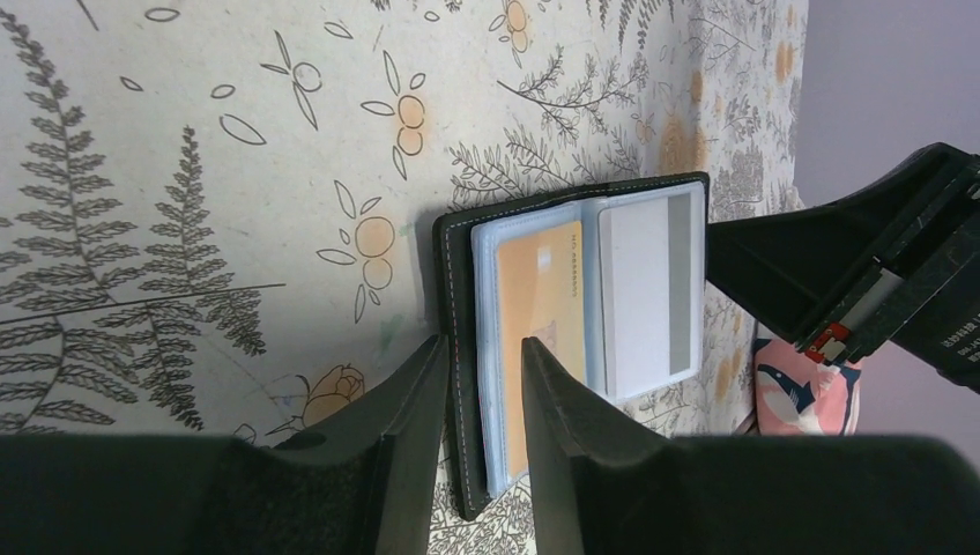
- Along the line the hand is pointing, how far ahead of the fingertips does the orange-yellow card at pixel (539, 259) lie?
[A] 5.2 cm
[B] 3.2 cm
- B
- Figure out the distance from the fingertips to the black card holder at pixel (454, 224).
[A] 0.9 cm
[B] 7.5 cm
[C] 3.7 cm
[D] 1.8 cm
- C
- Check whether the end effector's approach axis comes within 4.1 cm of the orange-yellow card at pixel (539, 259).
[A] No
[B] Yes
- B
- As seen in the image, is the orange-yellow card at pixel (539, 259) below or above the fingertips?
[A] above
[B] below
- A
